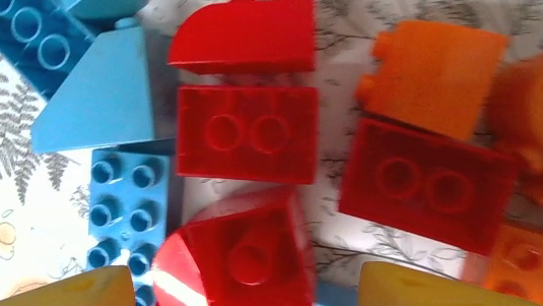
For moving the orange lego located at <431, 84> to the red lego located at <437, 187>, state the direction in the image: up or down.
Down
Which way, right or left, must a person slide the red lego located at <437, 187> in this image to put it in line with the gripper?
Left
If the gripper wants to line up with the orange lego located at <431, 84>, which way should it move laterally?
Right
